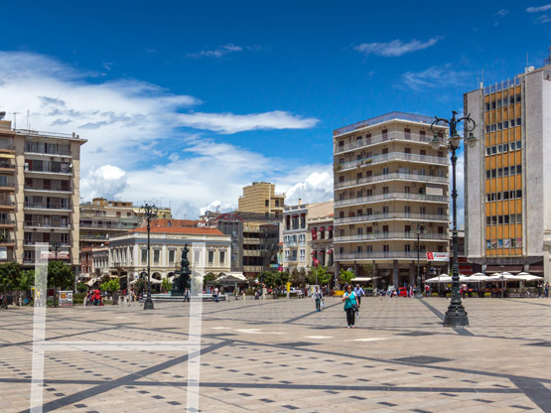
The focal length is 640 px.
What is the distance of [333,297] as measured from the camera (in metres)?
63.2

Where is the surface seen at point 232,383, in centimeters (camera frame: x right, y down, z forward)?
(-74, 305, 1087)

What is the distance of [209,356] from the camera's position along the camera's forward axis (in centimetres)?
1472

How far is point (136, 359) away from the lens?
14.1 m

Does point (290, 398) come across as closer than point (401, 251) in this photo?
Yes

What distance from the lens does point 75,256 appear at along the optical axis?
69501 mm

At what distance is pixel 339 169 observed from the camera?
7945 cm

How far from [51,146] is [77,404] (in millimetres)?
65648

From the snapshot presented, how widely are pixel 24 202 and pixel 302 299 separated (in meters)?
33.2

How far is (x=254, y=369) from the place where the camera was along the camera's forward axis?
12.5 meters

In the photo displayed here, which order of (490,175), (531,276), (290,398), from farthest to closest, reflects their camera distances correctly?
(490,175) → (531,276) → (290,398)

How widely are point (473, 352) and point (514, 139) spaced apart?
5582cm

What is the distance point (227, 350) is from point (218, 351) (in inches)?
11.4

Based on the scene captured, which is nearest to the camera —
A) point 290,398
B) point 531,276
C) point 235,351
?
point 290,398

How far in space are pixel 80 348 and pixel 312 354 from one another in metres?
6.20

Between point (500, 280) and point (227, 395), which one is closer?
point (227, 395)

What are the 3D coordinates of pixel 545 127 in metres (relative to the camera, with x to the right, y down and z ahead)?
(25.63, -7.49, 64.39)

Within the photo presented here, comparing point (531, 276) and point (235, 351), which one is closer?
point (235, 351)

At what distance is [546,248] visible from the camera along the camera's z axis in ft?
206

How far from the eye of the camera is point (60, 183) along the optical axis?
229 feet

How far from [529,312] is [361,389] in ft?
84.0

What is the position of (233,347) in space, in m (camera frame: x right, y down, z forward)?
(-1.10, 3.72, 16.63)

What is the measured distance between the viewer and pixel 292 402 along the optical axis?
9.26 meters
